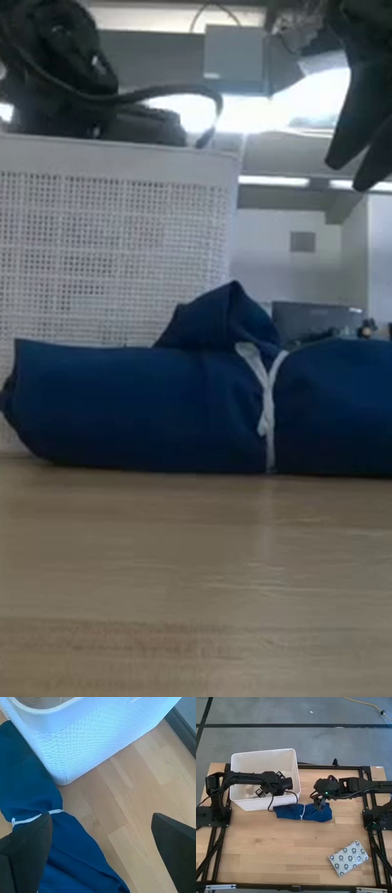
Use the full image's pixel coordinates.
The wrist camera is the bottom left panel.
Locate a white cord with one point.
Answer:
[31, 819]

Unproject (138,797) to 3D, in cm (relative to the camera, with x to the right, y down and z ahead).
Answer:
(7.5, 0.6, 34.1)

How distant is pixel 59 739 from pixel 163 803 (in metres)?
0.25

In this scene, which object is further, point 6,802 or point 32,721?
point 6,802

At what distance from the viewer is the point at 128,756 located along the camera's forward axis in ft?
1.18

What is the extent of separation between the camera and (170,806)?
346 mm

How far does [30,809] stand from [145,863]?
0.704ft

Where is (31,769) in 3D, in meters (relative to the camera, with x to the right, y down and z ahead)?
(-0.093, -0.035, 0.238)

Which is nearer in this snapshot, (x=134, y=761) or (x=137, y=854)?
(x=137, y=854)

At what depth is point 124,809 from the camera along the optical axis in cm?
33.1

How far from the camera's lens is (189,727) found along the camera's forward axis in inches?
14.88

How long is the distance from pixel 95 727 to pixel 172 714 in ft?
0.90

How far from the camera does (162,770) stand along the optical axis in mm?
363

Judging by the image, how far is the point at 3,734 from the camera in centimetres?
25.9

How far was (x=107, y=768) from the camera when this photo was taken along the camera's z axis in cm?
34.6

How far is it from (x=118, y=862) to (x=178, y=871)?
0.23 meters

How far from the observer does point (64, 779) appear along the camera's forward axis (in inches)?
11.13

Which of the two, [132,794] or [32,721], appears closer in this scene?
[32,721]
